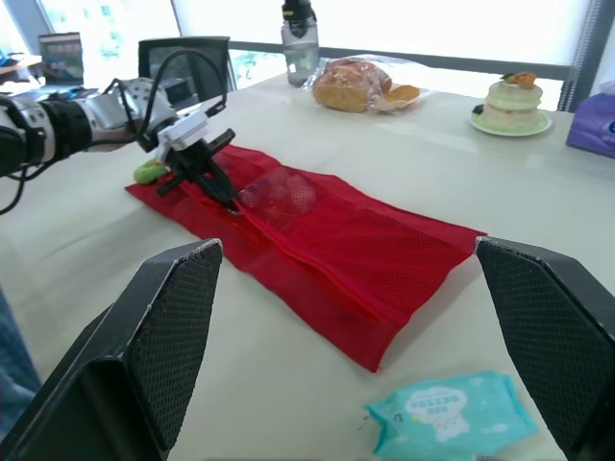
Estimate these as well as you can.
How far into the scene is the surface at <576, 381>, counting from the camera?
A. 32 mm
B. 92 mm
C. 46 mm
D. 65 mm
D. 65 mm
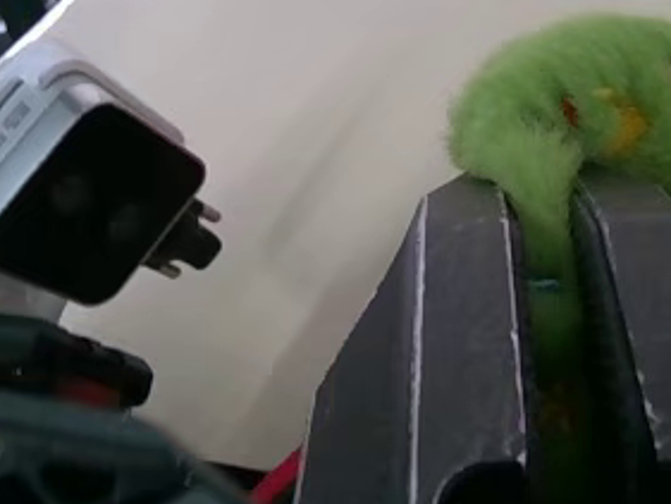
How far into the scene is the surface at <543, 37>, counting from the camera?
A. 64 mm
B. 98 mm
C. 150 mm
B. 98 mm
